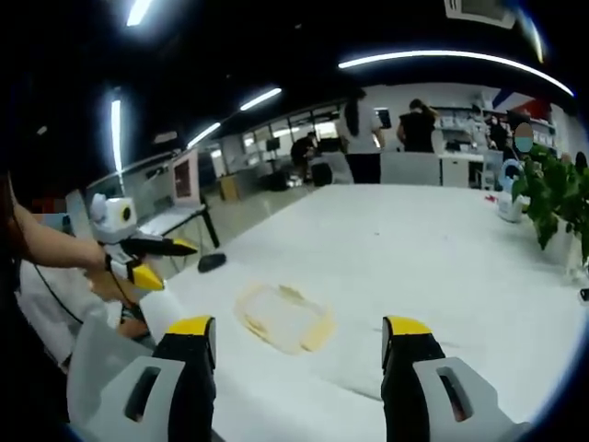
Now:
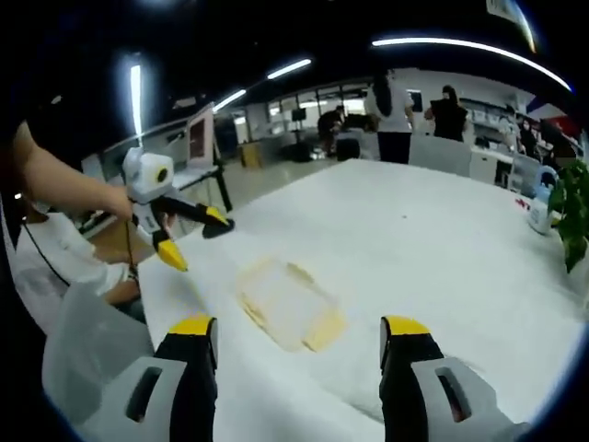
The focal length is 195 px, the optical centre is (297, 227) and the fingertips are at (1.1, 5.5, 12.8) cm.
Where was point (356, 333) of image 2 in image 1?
[346, 333]
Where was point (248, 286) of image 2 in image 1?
[248, 308]
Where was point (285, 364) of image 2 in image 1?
[289, 365]
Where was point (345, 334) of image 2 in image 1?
[337, 335]
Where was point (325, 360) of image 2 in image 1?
[322, 357]
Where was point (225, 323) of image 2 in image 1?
[232, 340]
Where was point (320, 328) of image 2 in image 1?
[315, 334]
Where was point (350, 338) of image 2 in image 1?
[341, 337]
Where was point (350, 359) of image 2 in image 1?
[343, 353]
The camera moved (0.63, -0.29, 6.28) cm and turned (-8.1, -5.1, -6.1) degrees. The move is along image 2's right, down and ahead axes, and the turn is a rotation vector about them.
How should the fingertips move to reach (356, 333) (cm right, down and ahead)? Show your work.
In image 1: (346, 333)
Lens distortion: significant, but it mostly cancels in the depth
With the camera's turn undone = (346, 333) rotated by (8.1, 5.1, 6.1) degrees = (351, 307)
Parallax in y = 307 − 333 = -26 px
Pixels from centre = 307 − 227 = 80 px
Depth = (focal length × move down − pixels from centre × move ahead) / parallax = (195 × (-0.29) − 80 × 6.28) / (-26) = (-56.55 − 502.4) / (-26) = -558.95 / (-26) = 21.5 cm
Right of the camera ≈ 7.5 cm
Down from the camera ≈ 13.7 cm
From the fingertips = (right, down, depth) − fingertips = (7.5, 13.7, 21.5) − (1.1, 5.5, 12.8) = (6.4, 8.2, 8.7) cm
Is that point where the fingertips would close? no
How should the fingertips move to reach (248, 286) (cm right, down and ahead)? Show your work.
In image 1: (248, 308)
Lens distortion: too large to triangulate
Estimated depth ≈ 32.8 cm
Right of the camera ≈ -8.8 cm
Down from the camera ≈ 10.6 cm
From the fingertips = (right, down, depth) − fingertips = (-8.8, 10.6, 32.8) − (1.1, 5.5, 12.8) = (-9.9, 5.1, 20.0) cm
Is that point where the fingertips would close? no
